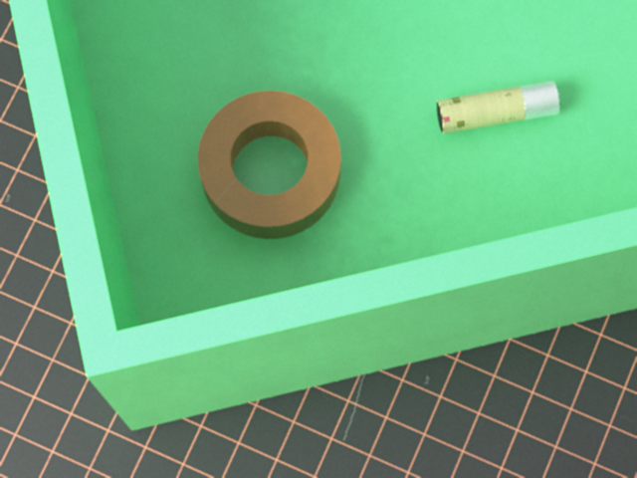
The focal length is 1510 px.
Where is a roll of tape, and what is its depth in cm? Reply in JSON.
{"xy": [253, 125], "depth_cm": 62.4}
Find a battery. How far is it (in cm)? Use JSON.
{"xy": [498, 107], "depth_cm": 62.9}
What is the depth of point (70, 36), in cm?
60.9
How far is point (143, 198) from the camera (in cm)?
63.4
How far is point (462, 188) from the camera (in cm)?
63.4
